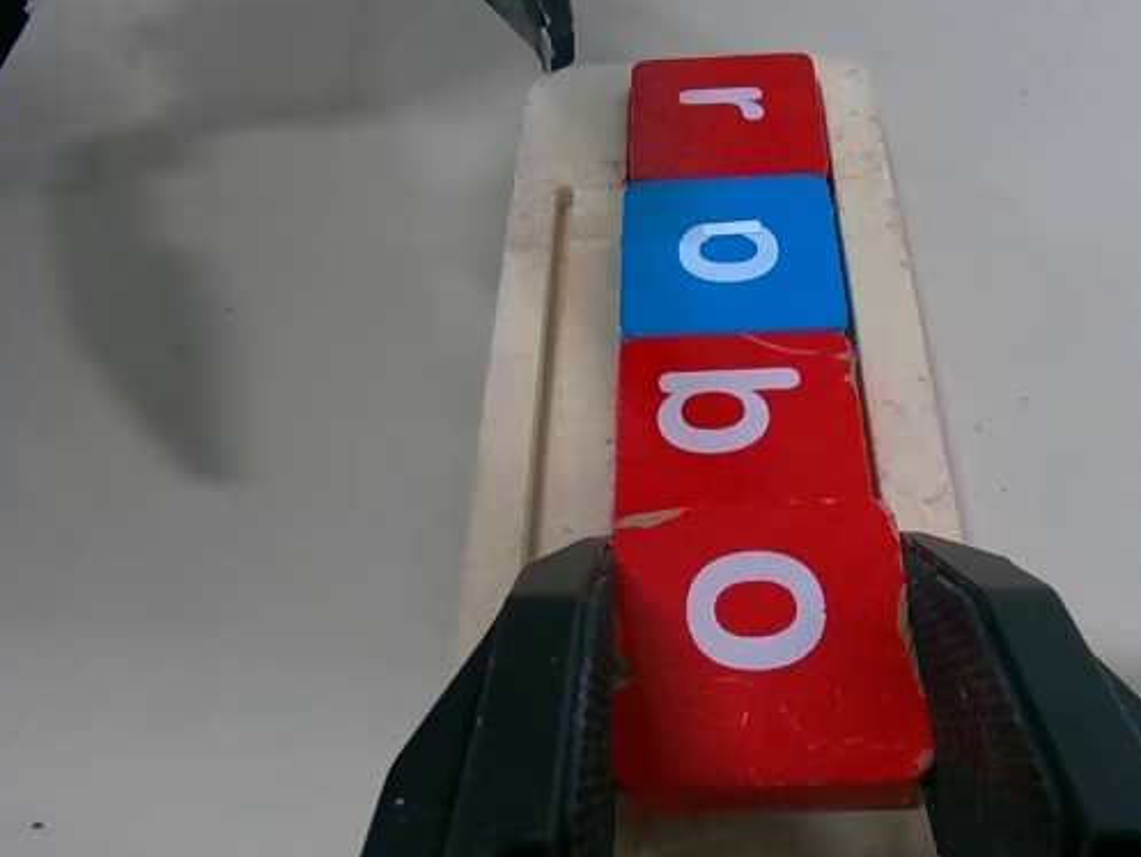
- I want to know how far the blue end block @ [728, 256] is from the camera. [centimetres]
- Approximately 13.0 cm.
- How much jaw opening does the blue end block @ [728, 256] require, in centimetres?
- 3.1 cm, roughly.
